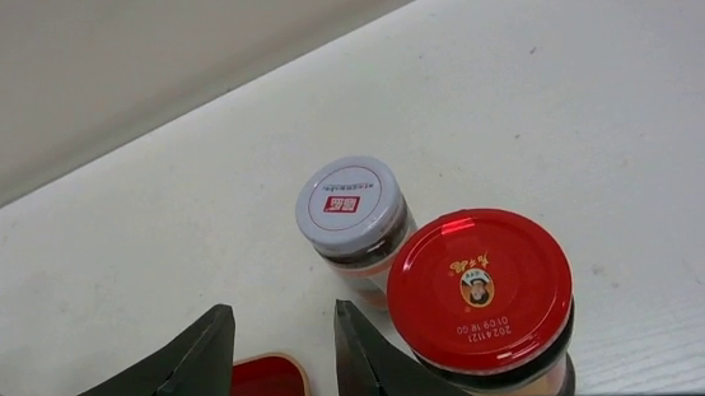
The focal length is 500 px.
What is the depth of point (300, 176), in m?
0.448
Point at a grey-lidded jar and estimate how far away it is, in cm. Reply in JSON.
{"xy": [353, 213], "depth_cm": 27.8}
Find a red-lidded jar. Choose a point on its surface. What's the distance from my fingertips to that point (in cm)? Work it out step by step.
Where the fingertips would meet: pixel (283, 313), depth: about 14.9 cm
Red-lidded jar: pixel (480, 283), depth: about 18.3 cm
Ahead = object depth - fingertip depth = 18.3 - 14.9 = 3.4 cm
Right of the fingertips: about 7.1 cm
Down from the fingertips: about -0.7 cm
Distance = sqrt(ahead^2 + right^2 + down^2) = sqrt(3.4^2 + 7.1^2 + (-0.7)^2) = 7.9 cm
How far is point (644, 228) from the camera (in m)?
0.298
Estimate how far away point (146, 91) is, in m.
0.589
